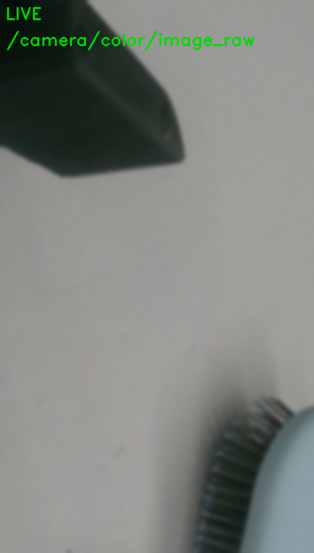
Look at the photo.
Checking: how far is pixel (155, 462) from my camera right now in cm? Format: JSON {"value_cm": 21.0}
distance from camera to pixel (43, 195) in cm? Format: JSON {"value_cm": 16.9}
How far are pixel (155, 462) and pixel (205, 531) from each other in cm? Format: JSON {"value_cm": 4.5}
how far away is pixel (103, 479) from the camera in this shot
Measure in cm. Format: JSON {"value_cm": 18.9}
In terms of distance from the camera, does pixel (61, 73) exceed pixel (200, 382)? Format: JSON {"value": false}
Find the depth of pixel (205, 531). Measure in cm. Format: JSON {"value_cm": 22.6}
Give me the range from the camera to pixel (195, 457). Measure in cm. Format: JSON {"value_cm": 23.1}
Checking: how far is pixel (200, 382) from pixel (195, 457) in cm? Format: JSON {"value_cm": 3.3}
